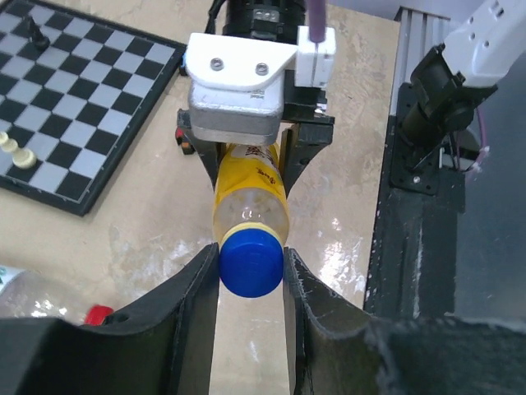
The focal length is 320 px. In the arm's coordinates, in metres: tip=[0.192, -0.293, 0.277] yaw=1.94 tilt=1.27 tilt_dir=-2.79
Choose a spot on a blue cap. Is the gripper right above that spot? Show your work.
Blue cap: pixel (251, 257)
Spot straight below the gripper: (250, 253)
Gap right in the image ≈ 0.000 m
Gap up in the image ≈ -0.003 m
Image right, in the arm's axes = (cos(yaw), sin(yaw)) = (cos(1.94), sin(1.94)) = (-0.361, 0.933)
Image up, in the arm's axes = (-sin(yaw), cos(yaw)) = (-0.933, -0.361)
Move = gap right × image right + gap up × image up = 0.000 × (-0.361, 0.933) + (-0.003) × (-0.933, -0.361) = (0.003, 0.001) m
Goal = tip + move = (0.192, -0.293) + (0.003, 0.001) = (0.195, -0.292) m
Distance to move = √(0.003² + 0.001²) = 0.003 m
Lined up (within 0.02 m)? 0.003 < 0.02, so yes
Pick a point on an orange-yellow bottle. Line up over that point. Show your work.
Orange-yellow bottle: pixel (251, 210)
Spot straight below the gripper: (250, 253)
Gap right in the image ≈ 0.000 m
Gap up in the image ≈ 0.026 m
Image right, in the arm's axes = (cos(yaw), sin(yaw)) = (cos(1.94), sin(1.94)) = (-0.361, 0.933)
Image up, in the arm's axes = (-sin(yaw), cos(yaw)) = (-0.933, -0.361)
Move = gap right × image right + gap up × image up = 0.000 × (-0.361, 0.933) + 0.026 × (-0.933, -0.361) = (-0.024, -0.009) m
Goal = tip + move = (0.192, -0.293) + (-0.024, -0.009) = (0.168, -0.302) m
Distance to move = √((-0.024)² + (-0.009)²) = 0.026 m
Lined up before the move (within 0.02 m)? 0.026 ≥ 0.02, so no
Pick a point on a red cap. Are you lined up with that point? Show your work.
Red cap: pixel (97, 313)
Spot straight below the gripper: (250, 253)
Gap right in the image ≈ -0.156 m
Gap up in the image ≈ -0.008 m
Image right, in the arm's axes = (cos(yaw), sin(yaw)) = (cos(1.94), sin(1.94)) = (-0.361, 0.933)
Image up, in the arm's axes = (-sin(yaw), cos(yaw)) = (-0.933, -0.361)
Move = gap right × image right + gap up × image up = -0.156 × (-0.361, 0.933) + (-0.008) × (-0.933, -0.361) = (0.064, -0.143) m
Goal = tip + move = (0.192, -0.293) + (0.064, -0.143) = (0.256, -0.436) m
Distance to move = √(0.064² + (-0.143)²) = 0.157 m
Lined up (within 0.02 m)? 0.157 ≥ 0.02, so no
